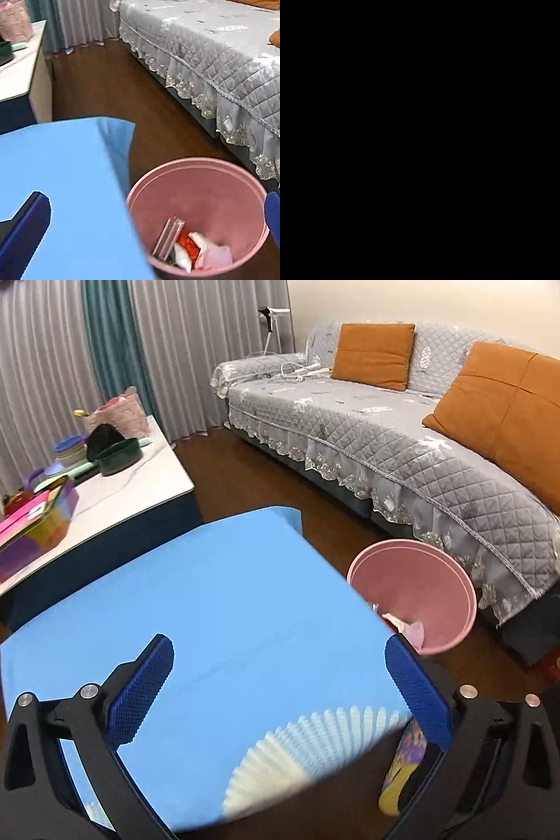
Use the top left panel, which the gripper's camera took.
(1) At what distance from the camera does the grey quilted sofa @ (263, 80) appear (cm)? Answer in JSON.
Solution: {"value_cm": 55.0}
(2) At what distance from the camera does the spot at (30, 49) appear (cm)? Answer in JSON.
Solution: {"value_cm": 89.4}
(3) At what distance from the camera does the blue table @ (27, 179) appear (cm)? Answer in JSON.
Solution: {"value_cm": 47.0}
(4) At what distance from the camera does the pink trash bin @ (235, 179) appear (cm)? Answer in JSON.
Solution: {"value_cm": 48.7}
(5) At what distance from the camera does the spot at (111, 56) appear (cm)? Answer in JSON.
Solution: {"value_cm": 194.5}
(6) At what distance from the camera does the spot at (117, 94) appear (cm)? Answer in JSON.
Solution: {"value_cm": 141.5}
